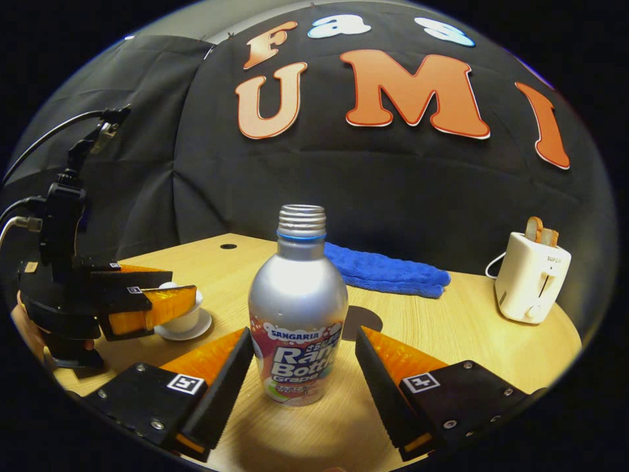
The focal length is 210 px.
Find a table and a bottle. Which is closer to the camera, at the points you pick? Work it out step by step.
Table: pixel (457, 327), depth ≈ 26.5 cm
Bottle: pixel (298, 314), depth ≈ 10.4 cm
Comparison: 10.4 < 26.5
Closer to the camera: bottle
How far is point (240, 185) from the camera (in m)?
0.707
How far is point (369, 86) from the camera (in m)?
0.375
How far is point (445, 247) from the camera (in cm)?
45.8
